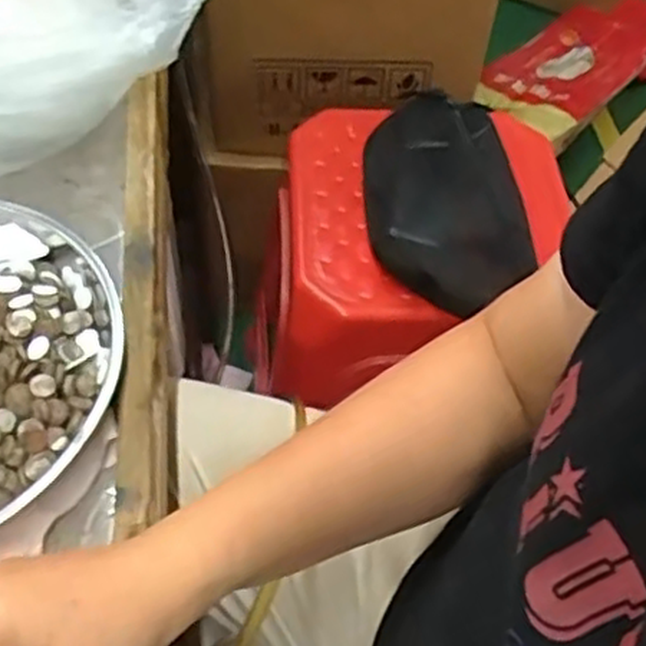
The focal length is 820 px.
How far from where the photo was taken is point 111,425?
437 mm

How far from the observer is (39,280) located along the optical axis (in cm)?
48.5

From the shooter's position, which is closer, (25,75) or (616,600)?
(616,600)

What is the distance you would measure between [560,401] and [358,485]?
124 millimetres

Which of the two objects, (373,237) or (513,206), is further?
(373,237)

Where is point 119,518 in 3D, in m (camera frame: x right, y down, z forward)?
(-0.100, 0.097, 0.412)

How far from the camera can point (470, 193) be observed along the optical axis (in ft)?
2.372

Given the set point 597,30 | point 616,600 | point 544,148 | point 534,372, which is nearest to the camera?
point 616,600

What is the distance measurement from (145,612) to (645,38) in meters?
1.476

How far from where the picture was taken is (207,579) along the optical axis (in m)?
0.355

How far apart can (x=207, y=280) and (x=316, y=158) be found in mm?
325

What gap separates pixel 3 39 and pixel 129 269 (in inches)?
6.12

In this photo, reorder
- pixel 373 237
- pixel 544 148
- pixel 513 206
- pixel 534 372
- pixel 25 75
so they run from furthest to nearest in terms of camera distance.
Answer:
pixel 544 148 > pixel 373 237 > pixel 513 206 > pixel 25 75 > pixel 534 372

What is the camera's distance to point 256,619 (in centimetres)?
39.6

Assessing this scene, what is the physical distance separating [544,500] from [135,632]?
0.174m

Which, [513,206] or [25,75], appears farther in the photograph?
[513,206]

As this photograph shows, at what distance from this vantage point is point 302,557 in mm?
393

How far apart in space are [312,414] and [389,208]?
24.3cm

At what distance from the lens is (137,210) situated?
52.2 cm

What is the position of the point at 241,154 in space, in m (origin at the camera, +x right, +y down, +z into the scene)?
(-0.097, -0.202, 0.982)

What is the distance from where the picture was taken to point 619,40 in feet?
4.925

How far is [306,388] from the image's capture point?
77.7 cm

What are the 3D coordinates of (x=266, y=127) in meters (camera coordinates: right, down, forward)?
(-0.067, -0.232, 0.970)
